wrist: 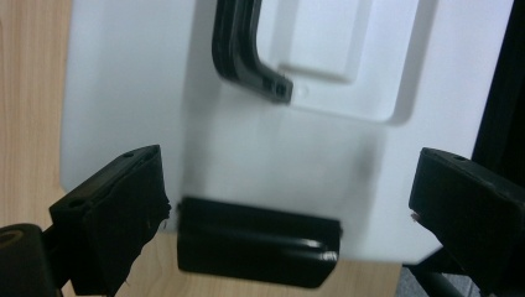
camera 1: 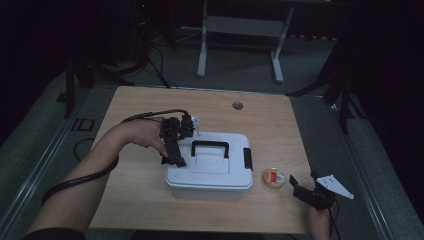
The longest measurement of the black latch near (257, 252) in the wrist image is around 7.1 centimeters.
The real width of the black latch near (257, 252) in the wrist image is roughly 3.3 centimeters.
